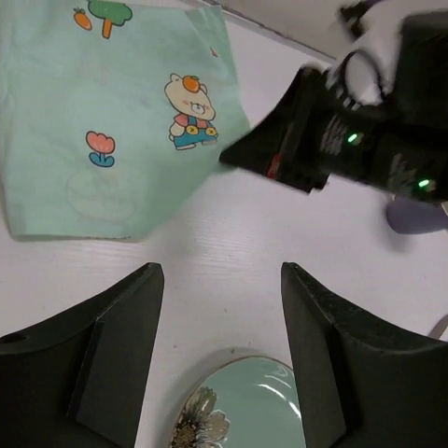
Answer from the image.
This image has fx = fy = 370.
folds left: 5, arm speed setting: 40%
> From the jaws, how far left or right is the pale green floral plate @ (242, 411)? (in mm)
right: 15 mm
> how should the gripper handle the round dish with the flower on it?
Grip it gently by the rim and keep it level so it doesn't slip or chip.
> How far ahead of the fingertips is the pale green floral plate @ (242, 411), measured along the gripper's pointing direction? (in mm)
14 mm
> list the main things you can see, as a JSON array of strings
["light green cloth with cartoon prints", "green plate with flower design", "black robot gripper with green lights", "black gripper fingers at the bottom edge", "white tabletop"]
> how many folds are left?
5 folds
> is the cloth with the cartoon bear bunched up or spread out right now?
Mostly spread out, one corner lifted
